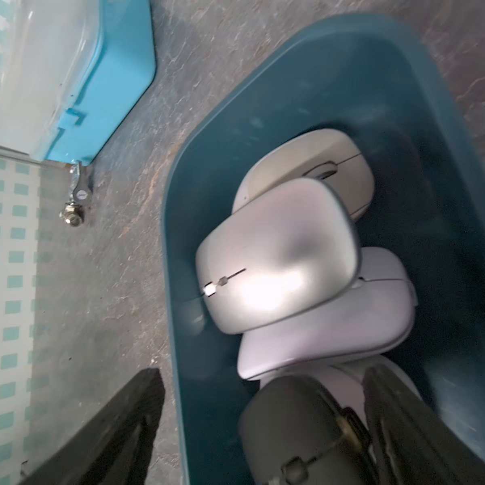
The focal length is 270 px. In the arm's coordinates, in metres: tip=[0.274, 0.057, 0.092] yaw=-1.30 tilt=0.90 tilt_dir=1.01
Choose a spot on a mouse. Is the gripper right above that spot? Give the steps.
Mouse: pixel (323, 155)
Going straight down, the gripper lands at: (317, 364)
Gap right in the image ≈ -0.003 m
Gap up in the image ≈ 0.099 m
Image right, in the arm's axes = (cos(yaw), sin(yaw)) = (cos(-1.30), sin(-1.30)) = (0.267, -0.964)
Image up, in the arm's axes = (-sin(yaw), cos(yaw)) = (0.964, 0.267)
Move = gap right * image right + gap up * image up = -0.003 * (0.267, -0.964) + 0.099 * (0.964, 0.267) = (0.095, 0.029) m
Goal = tip + move = (0.274, 0.057) + (0.095, 0.029) = (0.369, 0.086) m
Distance to move = sqrt(0.095^2 + 0.029^2) = 0.099 m
Lined up (within 0.02 m)? 0.099 >= 0.02, so no
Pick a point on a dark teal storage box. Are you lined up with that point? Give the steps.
Dark teal storage box: pixel (353, 78)
Going straight down, the gripper lands at: (317, 364)
Gap right in the image ≈ 0.020 m
Gap up in the image ≈ 0.128 m
Image right, in the arm's axes = (cos(yaw), sin(yaw)) = (cos(-1.30), sin(-1.30)) = (0.267, -0.964)
Image up, in the arm's axes = (-sin(yaw), cos(yaw)) = (0.964, 0.267)
Move = gap right * image right + gap up * image up = 0.020 * (0.267, -0.964) + 0.128 * (0.964, 0.267) = (0.129, 0.015) m
Goal = tip + move = (0.274, 0.057) + (0.129, 0.015) = (0.403, 0.072) m
Distance to move = sqrt(0.129^2 + 0.015^2) = 0.130 m
Lined up (within 0.02 m)? 0.130 >= 0.02, so no
